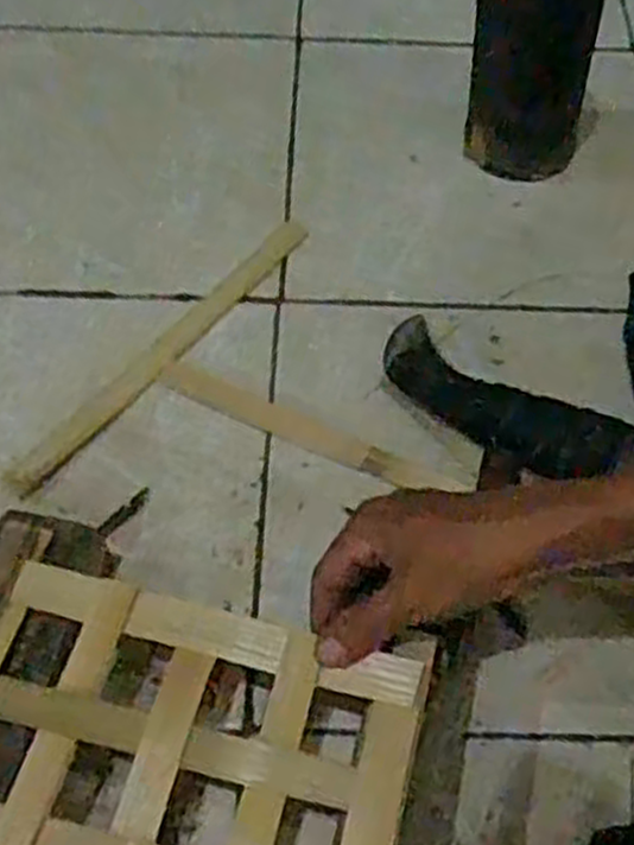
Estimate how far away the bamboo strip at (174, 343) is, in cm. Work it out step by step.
Endpoints: (12, 487), (303, 227)
True size ≈ 26.7 cm
Apparent size = √((303 - 12)² + (487 - 227)²) = 390 px
Focal length ≈ 950 px
Distance = focal length × true size / apparent size = 950 × 26.7 / 390 = 65.0 cm
